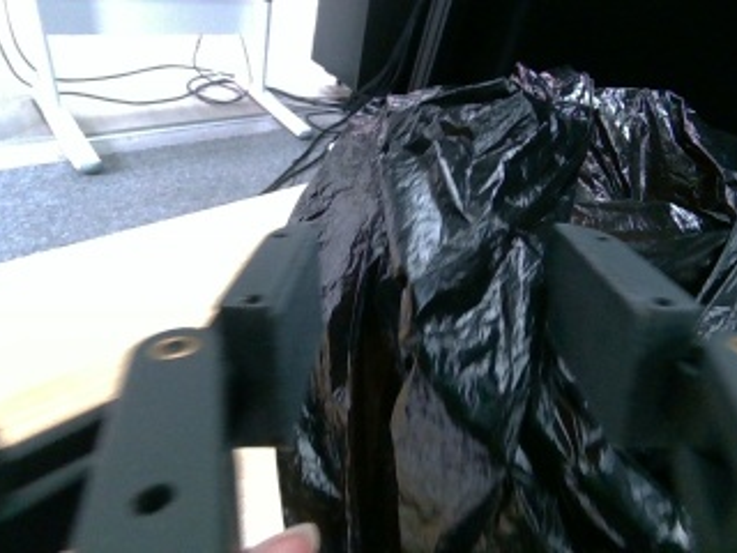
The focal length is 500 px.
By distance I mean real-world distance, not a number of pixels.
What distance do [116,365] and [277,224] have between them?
0.710 ft

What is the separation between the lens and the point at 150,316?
1.354 feet

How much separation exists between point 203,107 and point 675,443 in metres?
2.084

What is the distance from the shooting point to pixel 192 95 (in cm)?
197.1

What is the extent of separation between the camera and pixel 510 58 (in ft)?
4.950

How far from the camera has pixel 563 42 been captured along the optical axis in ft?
4.350

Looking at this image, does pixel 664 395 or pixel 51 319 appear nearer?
pixel 664 395

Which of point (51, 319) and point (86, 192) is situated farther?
point (86, 192)

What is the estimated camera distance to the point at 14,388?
34.9cm

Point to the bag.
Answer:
(473, 173)

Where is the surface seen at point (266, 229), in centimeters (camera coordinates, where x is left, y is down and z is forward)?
(10.4, -4.9, 52.6)

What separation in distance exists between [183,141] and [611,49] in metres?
1.339

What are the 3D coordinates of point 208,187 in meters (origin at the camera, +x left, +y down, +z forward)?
(0.486, -0.272, 1.573)

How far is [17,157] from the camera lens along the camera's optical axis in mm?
1485

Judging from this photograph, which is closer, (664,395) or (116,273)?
(664,395)

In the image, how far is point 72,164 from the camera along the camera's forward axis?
1487 mm

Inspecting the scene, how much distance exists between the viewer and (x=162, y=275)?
44.9 centimetres

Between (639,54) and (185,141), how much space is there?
1389 mm
